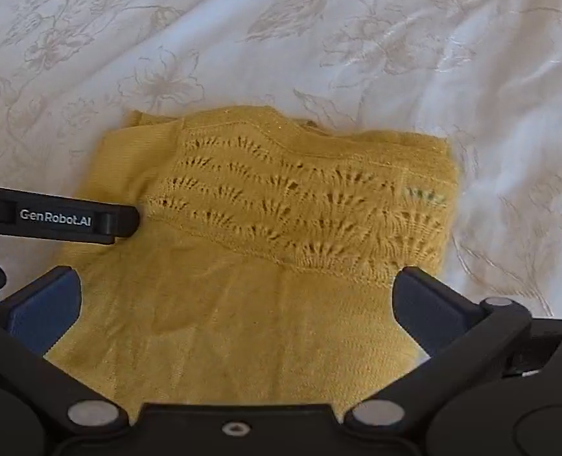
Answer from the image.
- depth reading for the spot at <142, 380>: 22.4 centimeters
- the spot at <199, 298> camera depth: 23.5 centimeters
- the spot at <451, 391> z-depth: 6.7 centimeters
- camera-to-spot at <290, 258> distance: 22.9 centimeters
- depth at the spot at <353, 394>: 19.3 centimeters
- the spot at <303, 383> depth estimate: 20.2 centimeters
